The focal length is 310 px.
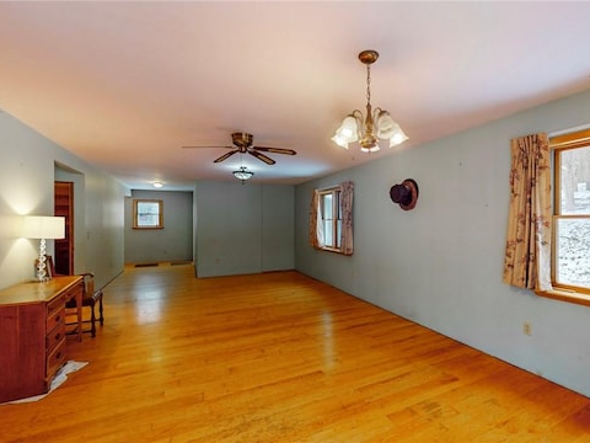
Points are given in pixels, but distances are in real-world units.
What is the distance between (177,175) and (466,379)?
639cm

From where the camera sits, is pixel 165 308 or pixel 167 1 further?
pixel 165 308

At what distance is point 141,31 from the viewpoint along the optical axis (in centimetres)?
173

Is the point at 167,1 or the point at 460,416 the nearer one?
the point at 167,1

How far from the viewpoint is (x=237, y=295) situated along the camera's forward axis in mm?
5787

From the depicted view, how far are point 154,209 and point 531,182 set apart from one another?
34.1 feet

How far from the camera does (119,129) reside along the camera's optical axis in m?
3.60

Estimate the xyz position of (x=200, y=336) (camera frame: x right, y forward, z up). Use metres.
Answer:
(-1.08, 3.78, -1.36)

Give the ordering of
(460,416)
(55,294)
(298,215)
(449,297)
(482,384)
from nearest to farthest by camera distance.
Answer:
(460,416), (482,384), (55,294), (449,297), (298,215)

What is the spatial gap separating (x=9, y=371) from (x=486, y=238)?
421 cm

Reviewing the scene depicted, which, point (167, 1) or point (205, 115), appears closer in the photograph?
point (167, 1)

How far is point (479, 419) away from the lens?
1.99 metres

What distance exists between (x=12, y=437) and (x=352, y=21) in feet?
10.4

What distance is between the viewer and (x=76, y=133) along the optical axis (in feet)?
12.4

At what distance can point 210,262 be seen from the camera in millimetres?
7813

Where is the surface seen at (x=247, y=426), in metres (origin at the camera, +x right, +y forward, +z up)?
(-0.30, 2.11, -1.38)

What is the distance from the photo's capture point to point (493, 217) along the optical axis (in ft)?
9.39

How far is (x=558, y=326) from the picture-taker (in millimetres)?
2312

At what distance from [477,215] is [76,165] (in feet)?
18.1

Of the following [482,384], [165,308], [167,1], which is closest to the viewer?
[167,1]

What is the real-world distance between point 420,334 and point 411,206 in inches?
64.5

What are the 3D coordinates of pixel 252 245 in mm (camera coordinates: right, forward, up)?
(-1039, 8163, -625)

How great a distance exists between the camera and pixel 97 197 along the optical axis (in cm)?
611
